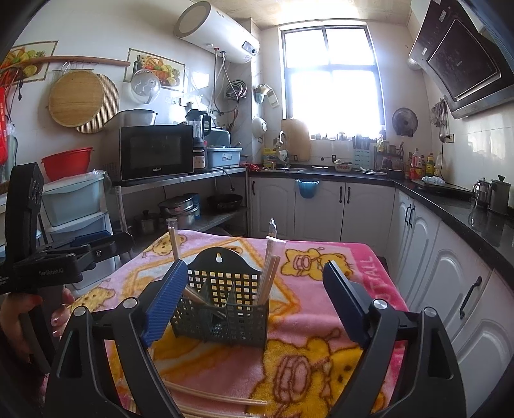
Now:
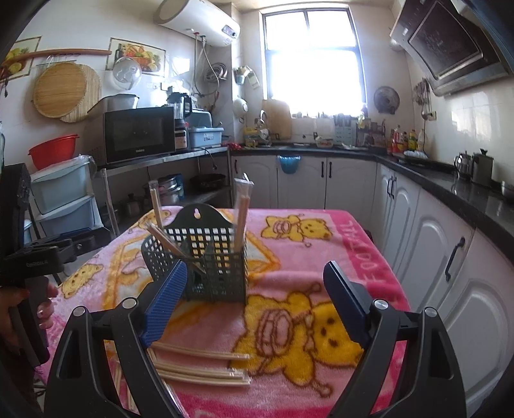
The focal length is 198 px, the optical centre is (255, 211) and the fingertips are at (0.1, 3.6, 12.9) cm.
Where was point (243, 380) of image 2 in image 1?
out of view
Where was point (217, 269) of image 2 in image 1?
[238, 312]
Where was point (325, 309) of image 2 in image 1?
[343, 356]
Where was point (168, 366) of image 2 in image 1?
[184, 408]
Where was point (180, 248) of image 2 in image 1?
[200, 295]
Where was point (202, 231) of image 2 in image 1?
[224, 276]
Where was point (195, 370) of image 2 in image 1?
[211, 414]
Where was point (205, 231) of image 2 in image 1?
[226, 276]
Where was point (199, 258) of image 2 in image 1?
[220, 307]
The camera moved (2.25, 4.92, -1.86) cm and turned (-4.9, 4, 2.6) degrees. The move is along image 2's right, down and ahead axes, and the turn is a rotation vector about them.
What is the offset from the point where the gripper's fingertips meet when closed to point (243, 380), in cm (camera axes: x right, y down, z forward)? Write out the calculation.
Match in image 1: out of view, so can't triangulate
Estimated depth ≈ 17.8 cm
Right of the camera ≈ -1.5 cm
Down from the camera ≈ 21.1 cm
Offset = (right, down, depth) - fingertips = (-1.5, 21.1, 17.8) - (0.1, 3.6, 12.9) = (-1.6, 17.5, 4.9) cm
Would closing now pinch that exact spot? no
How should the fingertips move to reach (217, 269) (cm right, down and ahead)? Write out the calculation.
Match in image 1: (238, 312)
Lens distortion: too large to triangulate
Estimated depth ≈ 29.5 cm
Right of the camera ≈ -5.8 cm
Down from the camera ≈ 9.1 cm
Offset = (right, down, depth) - fingertips = (-5.8, 9.1, 29.5) - (0.1, 3.6, 12.9) = (-5.9, 5.5, 16.6) cm
Would closing now pinch that exact spot? no
